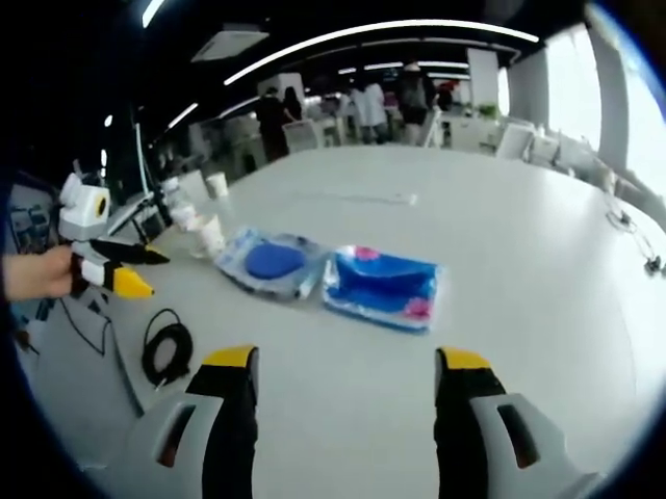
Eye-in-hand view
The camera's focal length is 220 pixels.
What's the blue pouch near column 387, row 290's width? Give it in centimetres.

That'd be about 13.6 centimetres.

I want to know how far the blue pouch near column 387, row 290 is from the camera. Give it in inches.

Depth: 10.0 inches.

